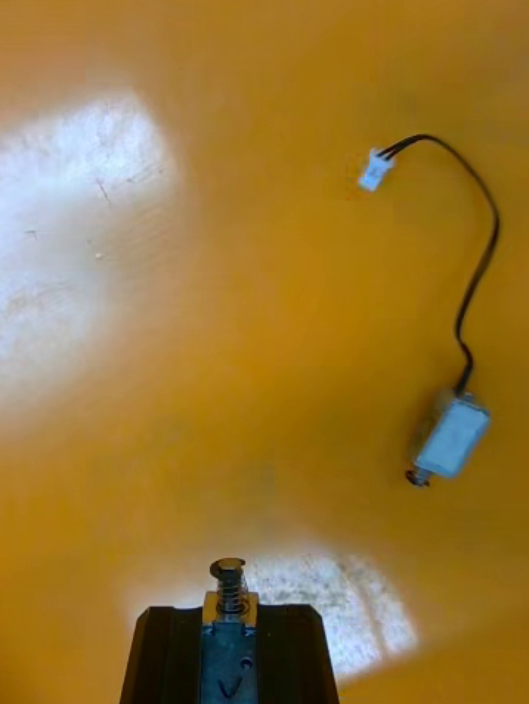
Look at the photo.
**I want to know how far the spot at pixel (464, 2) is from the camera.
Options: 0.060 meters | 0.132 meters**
0.132 meters

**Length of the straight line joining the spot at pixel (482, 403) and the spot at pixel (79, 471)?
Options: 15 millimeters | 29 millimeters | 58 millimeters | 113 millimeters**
113 millimeters

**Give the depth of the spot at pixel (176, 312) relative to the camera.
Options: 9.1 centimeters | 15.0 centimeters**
15.0 centimeters

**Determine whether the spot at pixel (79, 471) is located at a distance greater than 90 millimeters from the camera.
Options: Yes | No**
Yes

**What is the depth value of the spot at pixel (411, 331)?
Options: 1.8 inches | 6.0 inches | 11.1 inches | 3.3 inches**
6.0 inches

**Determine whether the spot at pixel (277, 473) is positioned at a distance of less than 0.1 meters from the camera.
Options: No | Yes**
No

